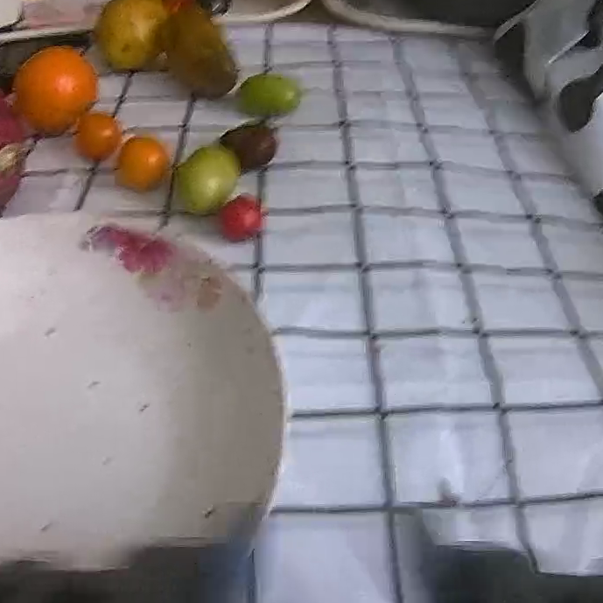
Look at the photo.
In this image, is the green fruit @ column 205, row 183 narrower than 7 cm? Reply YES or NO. YES
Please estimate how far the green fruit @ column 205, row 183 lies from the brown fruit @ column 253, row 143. approx. 4.1 cm
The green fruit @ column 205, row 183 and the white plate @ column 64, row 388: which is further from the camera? the green fruit
